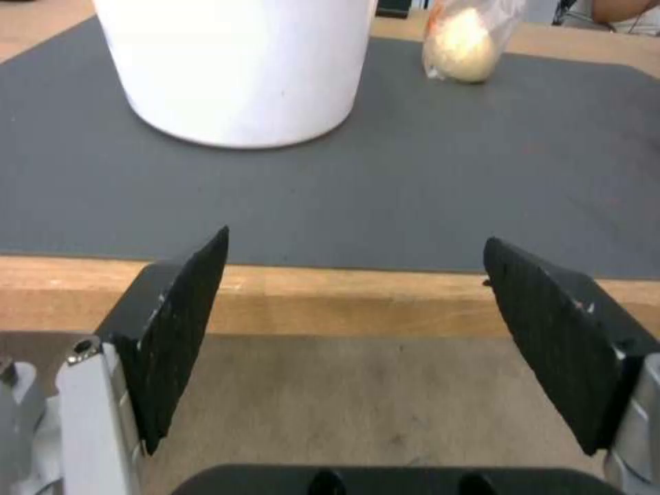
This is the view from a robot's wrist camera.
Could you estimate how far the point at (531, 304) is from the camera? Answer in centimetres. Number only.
9.7
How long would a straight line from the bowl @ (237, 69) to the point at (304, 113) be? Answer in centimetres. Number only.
4.9
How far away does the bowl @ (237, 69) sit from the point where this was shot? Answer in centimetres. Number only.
18.9
